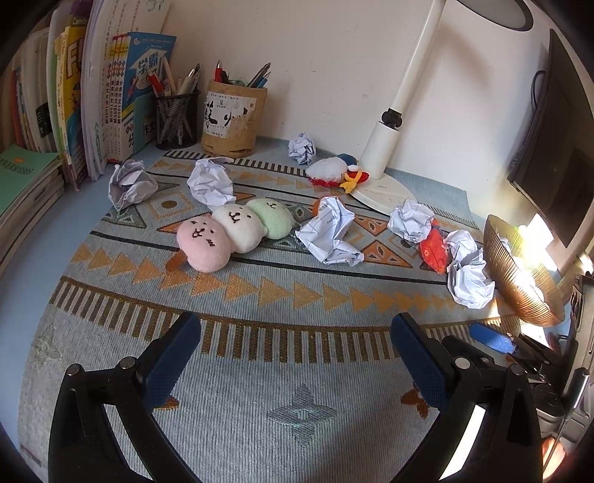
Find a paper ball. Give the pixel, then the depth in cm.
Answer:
(330, 234), 22.4 cm

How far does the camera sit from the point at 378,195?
0.332m

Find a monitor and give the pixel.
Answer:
[557,156]

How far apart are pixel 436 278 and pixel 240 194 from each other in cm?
27.1

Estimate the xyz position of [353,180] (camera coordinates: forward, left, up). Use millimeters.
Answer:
(312, -86, 97)

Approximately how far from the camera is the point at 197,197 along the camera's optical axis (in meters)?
0.221

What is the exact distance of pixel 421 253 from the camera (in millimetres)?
257

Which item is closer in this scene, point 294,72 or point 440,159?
point 294,72

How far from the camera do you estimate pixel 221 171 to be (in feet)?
0.737

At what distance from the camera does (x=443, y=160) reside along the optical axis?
0.427 m

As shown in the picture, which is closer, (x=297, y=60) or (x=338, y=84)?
(x=297, y=60)

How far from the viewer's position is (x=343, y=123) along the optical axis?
15.18 inches

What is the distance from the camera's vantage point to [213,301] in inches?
6.33

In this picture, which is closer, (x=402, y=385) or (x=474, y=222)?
(x=402, y=385)

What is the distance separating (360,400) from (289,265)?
130 mm

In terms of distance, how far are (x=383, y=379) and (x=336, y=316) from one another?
0.215 feet

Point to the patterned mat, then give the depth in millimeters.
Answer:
(282, 375), 134 millimeters

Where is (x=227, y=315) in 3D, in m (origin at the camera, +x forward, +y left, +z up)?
(0.156, 0.049, -0.049)

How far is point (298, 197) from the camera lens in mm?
297

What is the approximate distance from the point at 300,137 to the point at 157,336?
355mm

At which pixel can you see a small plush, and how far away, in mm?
[334,171], 311 mm
